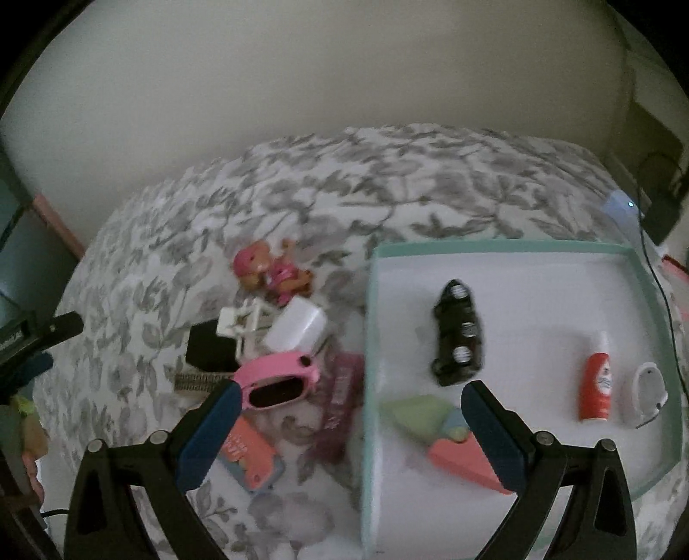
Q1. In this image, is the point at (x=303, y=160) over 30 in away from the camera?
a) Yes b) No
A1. b

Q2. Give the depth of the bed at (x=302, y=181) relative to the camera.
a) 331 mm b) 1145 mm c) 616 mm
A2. a

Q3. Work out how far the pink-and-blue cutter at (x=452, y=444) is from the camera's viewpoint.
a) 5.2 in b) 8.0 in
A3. a

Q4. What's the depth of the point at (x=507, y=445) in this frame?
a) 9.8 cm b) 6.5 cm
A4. b

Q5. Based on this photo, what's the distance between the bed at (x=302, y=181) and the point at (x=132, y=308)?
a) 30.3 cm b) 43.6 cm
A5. a

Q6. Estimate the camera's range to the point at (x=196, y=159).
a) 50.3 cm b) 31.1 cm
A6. a

